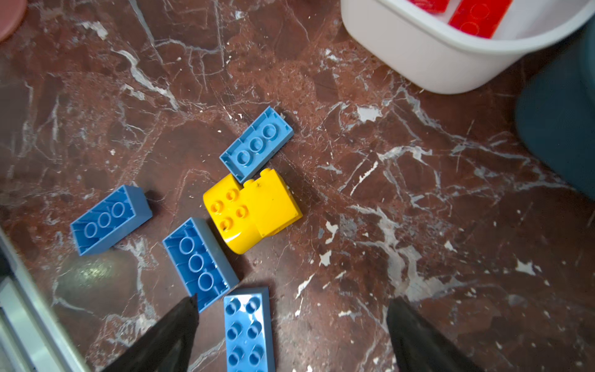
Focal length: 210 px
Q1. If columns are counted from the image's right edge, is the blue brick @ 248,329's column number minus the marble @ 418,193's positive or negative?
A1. positive

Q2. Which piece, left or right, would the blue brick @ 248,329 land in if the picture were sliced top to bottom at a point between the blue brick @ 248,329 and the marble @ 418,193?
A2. left

